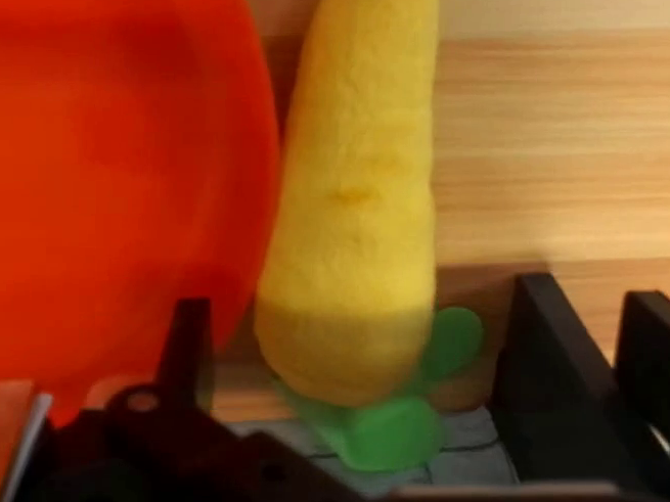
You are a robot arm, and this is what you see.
> Depth estimate for the red plate at <47, 198>, please. Give it in m. Use a full sentence.
By my estimate, the red plate at <47, 198> is 0.178m from the camera.
> How far into the scene is the point at <641, 41>, counting from the camera? Give it in m. Use a full sentence.
The point at <641, 41> sits 0.181m from the camera.
> Report the point-to-point distance between the point at <23, 242> and the red plate at <47, 198>. Give it in m. Use a full sentence.
Between the point at <23, 242> and the red plate at <47, 198>, the distance is 0.014m.
> Say whether the point at <23, 242> sits closer to the lens than the point at <632, 480> does.
No
> In this photo, does the point at <199, 241> lie less than 0.08m from the point the shot was taken from?
No
> What is the distance between the camera and the point at <232, 93>? Give it in m. Use a full sentence.
The point at <232, 93> has a depth from the camera of 0.167m.
> Checking: how far is the point at <338, 427> from the point at <632, 480>? Give it in m. Use a full sentence.
Taking depth into account, the point at <338, 427> and the point at <632, 480> are 0.069m apart.
> How far off is the point at <199, 241> from the point at <132, 299>? Give it in m. Use a full sentence.
Taking depth into account, the point at <132, 299> and the point at <199, 241> are 0.024m apart.
